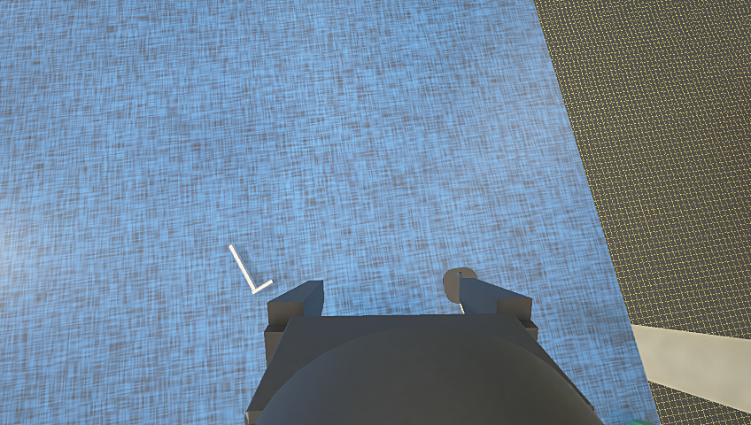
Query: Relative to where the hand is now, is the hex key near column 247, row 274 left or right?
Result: My answer: left.
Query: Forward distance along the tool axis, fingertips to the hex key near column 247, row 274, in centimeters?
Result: Approximately 5.9 centimeters.
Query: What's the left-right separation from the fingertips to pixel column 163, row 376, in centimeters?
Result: Estimate: 14.4 centimeters to the left.
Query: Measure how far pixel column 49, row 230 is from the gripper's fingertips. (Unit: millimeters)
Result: Approximately 248 millimeters.
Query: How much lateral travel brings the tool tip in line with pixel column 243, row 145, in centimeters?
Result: Close to 10.6 centimeters to the left.
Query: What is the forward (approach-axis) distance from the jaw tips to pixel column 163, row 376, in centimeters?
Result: Approx. 3.6 centimeters.
